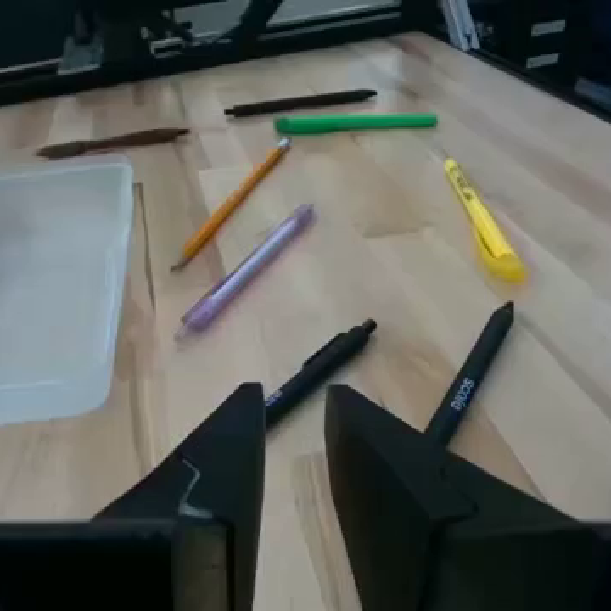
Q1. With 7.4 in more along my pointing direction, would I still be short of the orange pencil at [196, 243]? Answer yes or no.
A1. Yes.

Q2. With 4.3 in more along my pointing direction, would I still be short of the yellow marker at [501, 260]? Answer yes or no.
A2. Yes.

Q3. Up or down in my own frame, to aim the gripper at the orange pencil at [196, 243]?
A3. Down.

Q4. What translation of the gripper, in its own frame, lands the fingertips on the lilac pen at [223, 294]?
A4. 2.3 cm to the left, then 4.3 cm down, then 20.1 cm forward.

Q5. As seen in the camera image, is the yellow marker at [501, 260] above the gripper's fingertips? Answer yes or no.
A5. Yes.

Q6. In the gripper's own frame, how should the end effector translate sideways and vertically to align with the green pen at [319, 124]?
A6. 5.6 cm to the right, then 4.4 cm up.

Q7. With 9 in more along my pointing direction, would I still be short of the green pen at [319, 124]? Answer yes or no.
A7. Yes.

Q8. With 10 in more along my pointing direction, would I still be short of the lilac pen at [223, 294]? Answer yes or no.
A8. No.

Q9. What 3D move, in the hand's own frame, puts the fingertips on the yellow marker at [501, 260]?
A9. 13.3 cm to the right, then 2.3 cm down, then 20.2 cm forward.

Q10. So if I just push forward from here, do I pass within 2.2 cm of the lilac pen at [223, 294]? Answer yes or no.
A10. No.

